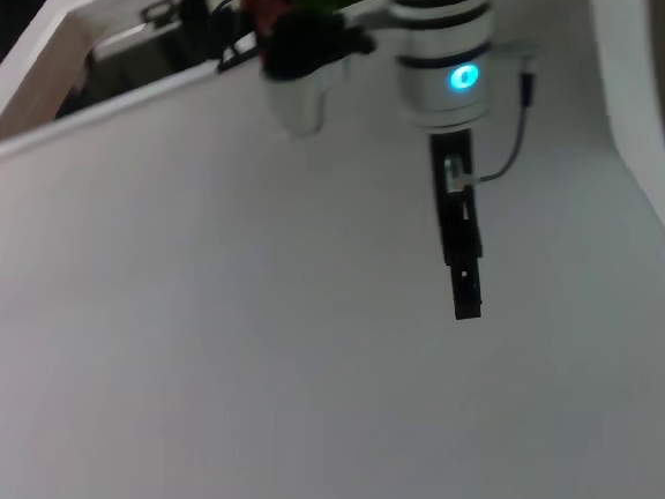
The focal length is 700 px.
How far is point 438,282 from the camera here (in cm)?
59.7

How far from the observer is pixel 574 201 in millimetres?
607

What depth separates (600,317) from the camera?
520 mm

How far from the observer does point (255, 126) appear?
876 millimetres

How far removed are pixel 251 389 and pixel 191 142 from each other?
42.1 centimetres

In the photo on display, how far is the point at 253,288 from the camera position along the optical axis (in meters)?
0.672

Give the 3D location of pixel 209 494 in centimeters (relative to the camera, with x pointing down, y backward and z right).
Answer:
(18.4, -52.9, -9.2)

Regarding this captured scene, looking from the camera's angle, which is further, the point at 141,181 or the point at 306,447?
the point at 141,181

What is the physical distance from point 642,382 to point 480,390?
0.106 metres

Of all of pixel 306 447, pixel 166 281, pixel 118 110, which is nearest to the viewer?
pixel 306 447

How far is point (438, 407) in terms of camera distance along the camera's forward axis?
515mm

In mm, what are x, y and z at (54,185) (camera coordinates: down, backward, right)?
(-86, -946, -372)

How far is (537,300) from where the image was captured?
0.549 meters

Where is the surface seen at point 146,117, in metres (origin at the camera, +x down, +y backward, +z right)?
(-0.186, -0.990, -0.262)

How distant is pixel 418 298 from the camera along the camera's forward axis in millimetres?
593

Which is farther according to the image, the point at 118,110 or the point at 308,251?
the point at 118,110

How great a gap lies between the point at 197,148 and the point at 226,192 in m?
0.118

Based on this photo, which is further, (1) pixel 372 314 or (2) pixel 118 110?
(2) pixel 118 110

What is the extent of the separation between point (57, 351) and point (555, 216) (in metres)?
0.495

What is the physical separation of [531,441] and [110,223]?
1.840 feet

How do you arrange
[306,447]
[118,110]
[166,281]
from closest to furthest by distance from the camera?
[306,447] → [166,281] → [118,110]

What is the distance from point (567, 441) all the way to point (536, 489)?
3.8cm

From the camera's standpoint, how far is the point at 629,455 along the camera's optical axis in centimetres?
44.4
